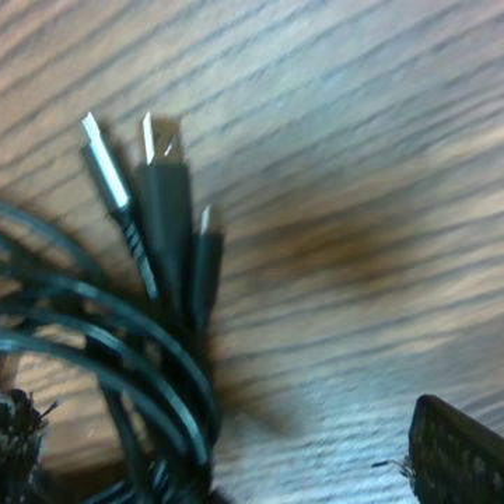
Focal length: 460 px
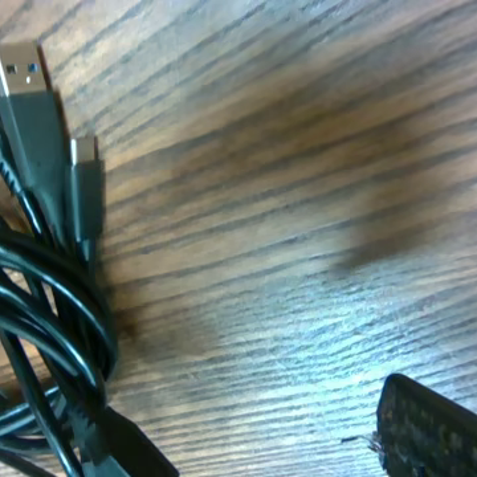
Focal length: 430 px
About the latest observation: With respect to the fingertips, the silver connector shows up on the left side of the frame.
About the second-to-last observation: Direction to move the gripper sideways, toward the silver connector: left.
